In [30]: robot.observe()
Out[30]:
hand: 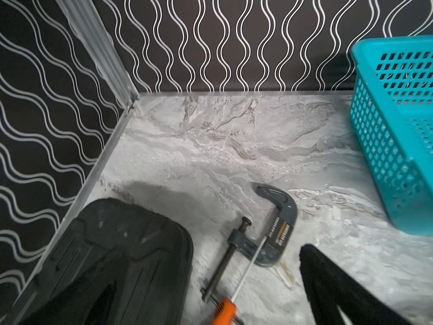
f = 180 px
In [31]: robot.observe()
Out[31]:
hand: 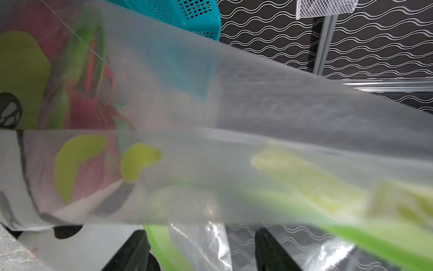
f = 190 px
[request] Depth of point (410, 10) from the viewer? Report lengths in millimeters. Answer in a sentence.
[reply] The depth of point (410, 10) is 530 millimeters.
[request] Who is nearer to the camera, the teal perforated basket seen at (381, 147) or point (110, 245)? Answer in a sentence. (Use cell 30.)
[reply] Measured from the camera, the closer of the teal perforated basket seen at (381, 147) and point (110, 245) is point (110, 245).
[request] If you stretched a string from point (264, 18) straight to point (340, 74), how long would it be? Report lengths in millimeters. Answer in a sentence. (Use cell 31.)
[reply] Measured in 3D, the distance from point (264, 18) to point (340, 74) is 400 millimeters.
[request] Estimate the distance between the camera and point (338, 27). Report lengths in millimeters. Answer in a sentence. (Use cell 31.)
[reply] Seen from the camera, point (338, 27) lies at a depth of 602 millimeters.
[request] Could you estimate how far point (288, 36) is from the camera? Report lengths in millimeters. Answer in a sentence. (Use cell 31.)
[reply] The z-distance from the camera to point (288, 36) is 672 millimeters.
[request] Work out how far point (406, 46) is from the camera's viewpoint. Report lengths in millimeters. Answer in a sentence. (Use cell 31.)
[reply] Along the camera's viewing axis, point (406, 46) is 629 millimeters out.
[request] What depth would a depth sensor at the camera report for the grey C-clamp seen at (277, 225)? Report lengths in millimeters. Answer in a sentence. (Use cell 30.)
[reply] The grey C-clamp seen at (277, 225) lies at roughly 232 millimeters from the camera.
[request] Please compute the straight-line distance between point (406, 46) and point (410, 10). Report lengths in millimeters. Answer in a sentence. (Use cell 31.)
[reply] Point (406, 46) and point (410, 10) are 137 millimeters apart.
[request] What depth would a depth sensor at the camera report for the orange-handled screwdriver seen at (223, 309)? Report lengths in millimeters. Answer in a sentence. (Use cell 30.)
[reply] The picture puts the orange-handled screwdriver seen at (223, 309) at a depth of 183 millimeters.
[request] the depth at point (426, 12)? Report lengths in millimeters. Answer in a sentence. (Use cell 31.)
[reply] Point (426, 12) appears at a camera distance of 530 millimeters.
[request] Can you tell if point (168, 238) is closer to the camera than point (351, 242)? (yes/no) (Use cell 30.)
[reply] Yes
